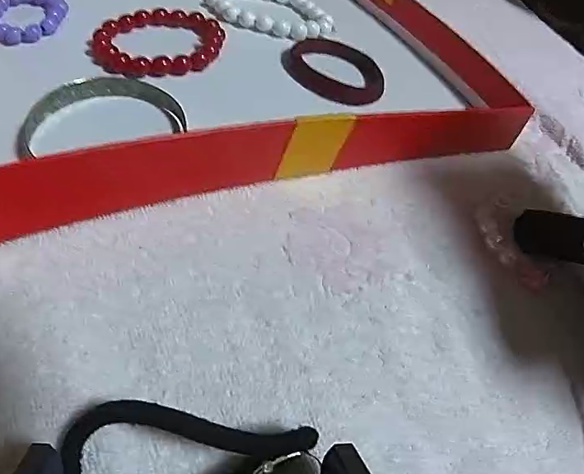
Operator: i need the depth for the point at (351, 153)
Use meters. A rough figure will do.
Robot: 0.20m
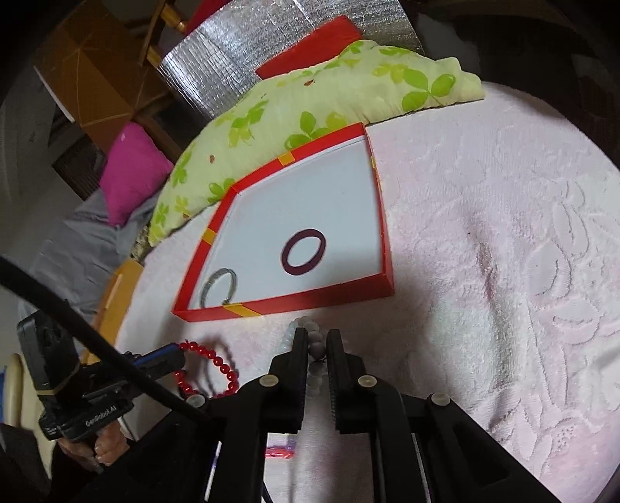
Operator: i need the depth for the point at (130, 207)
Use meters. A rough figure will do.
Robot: 0.72m
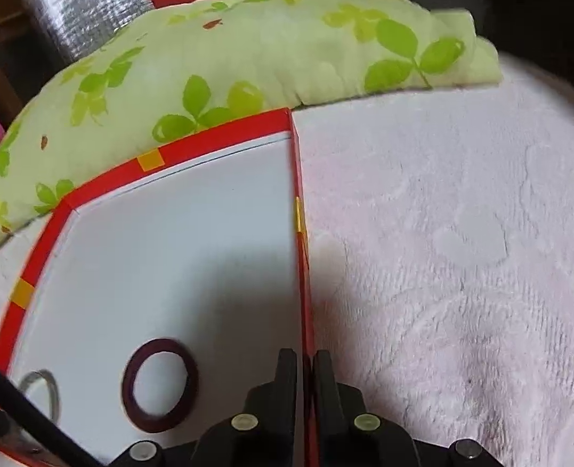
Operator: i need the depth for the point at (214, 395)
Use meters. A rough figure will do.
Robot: 0.14m
